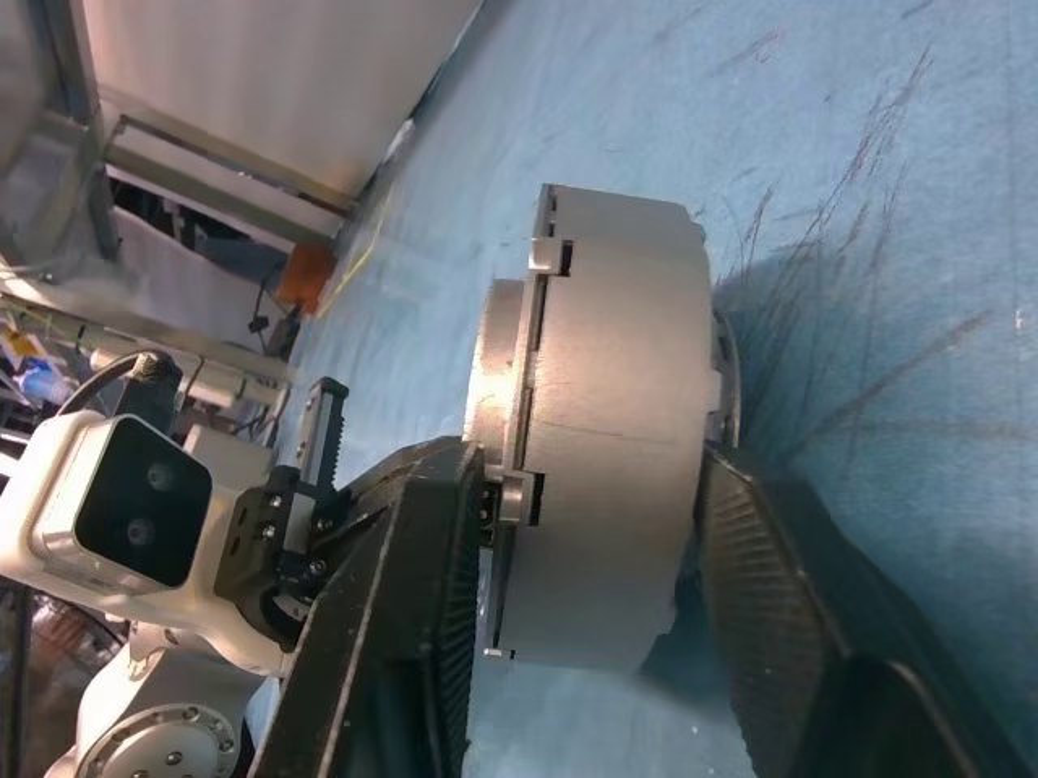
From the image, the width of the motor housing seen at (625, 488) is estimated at 37 mm.
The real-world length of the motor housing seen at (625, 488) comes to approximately 84 mm.
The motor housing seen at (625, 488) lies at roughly 92 mm from the camera.
